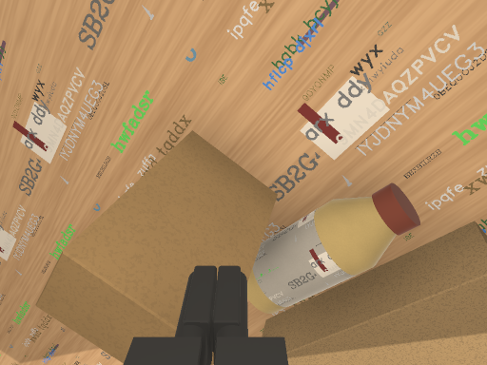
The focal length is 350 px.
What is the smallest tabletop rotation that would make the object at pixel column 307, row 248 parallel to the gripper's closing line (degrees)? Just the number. 45
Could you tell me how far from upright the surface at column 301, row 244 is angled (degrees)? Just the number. 40
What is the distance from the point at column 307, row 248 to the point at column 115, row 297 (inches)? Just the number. 4.9
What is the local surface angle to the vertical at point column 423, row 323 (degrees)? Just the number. 90
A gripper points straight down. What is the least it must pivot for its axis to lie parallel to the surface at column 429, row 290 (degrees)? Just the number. 1
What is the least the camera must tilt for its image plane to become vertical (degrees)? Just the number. 57
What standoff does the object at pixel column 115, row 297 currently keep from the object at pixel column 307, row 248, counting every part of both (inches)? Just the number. 0.4
